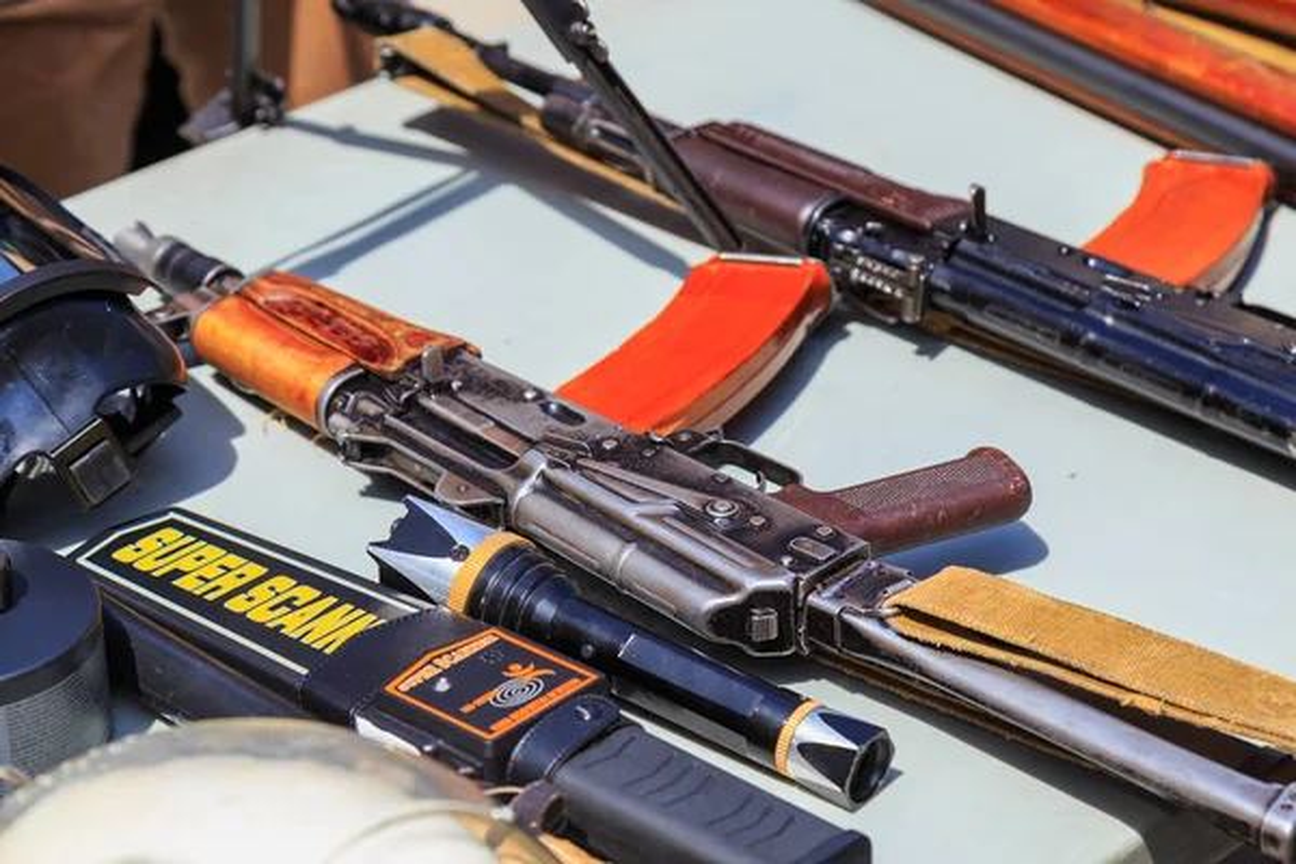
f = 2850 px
which farther the point at 78,27 vs the wooden handguard at 303,340: The point at 78,27
the black sticker at 240,588 distance to camera: 128 cm
the point at 182,294 observed depth: 149 cm
lens-to-point at 992,547 distance: 135 cm
depth reading for the point at 854,515: 129 cm
